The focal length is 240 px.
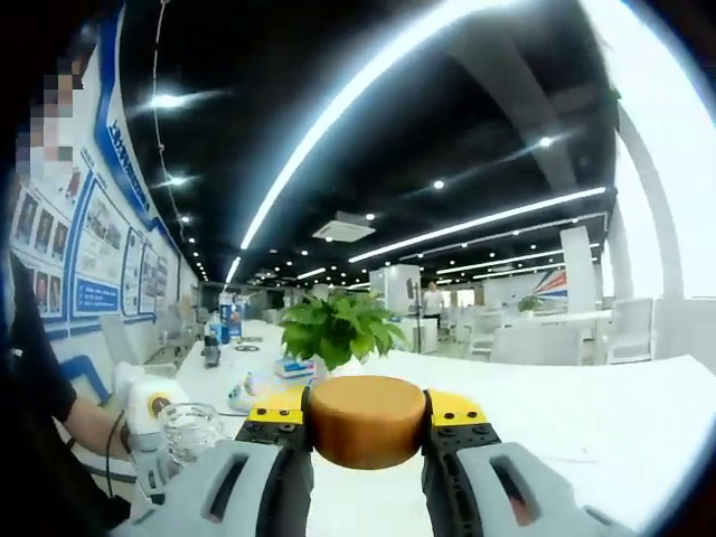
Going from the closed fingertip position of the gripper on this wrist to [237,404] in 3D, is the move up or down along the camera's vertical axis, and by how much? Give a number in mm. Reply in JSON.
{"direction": "down", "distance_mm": 262}

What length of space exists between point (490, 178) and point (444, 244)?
2098 millimetres

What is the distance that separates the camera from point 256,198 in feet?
10.775

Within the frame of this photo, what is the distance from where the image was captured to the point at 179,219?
11.472ft

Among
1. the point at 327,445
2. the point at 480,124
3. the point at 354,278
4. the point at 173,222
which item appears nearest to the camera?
the point at 327,445

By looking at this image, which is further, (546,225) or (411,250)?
(411,250)

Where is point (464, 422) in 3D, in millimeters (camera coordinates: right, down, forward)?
(35, 53, 69)

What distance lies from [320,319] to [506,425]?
533 mm

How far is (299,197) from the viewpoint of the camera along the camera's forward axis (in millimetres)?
3486

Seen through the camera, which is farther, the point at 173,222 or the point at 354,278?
the point at 354,278

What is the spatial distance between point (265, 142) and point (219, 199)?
165.1cm

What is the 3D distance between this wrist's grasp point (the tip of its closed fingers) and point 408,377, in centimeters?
79.2

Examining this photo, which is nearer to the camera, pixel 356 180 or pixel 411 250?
pixel 356 180

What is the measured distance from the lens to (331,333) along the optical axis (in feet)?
2.047

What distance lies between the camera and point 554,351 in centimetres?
73.5

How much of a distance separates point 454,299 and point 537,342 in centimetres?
431.2

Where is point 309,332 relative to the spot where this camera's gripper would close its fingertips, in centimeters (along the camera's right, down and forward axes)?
(-16.8, 9.6, 47.8)

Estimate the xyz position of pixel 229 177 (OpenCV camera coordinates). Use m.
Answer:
(-1.926, -1.374, 2.691)

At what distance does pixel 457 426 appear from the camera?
6.7 centimetres

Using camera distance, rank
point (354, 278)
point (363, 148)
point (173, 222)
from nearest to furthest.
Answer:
1. point (363, 148)
2. point (173, 222)
3. point (354, 278)

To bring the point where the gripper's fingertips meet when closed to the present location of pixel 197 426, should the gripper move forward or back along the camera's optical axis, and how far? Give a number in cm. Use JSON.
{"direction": "forward", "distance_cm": 19.7}

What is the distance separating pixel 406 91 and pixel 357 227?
2691 mm

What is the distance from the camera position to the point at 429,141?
91.22 inches

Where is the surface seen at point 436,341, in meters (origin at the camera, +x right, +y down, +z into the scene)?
(1.343, 1.291, 4.399)

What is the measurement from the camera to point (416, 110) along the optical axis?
6.170ft

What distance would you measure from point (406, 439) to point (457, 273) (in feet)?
17.957

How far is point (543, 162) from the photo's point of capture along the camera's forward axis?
2.218 m
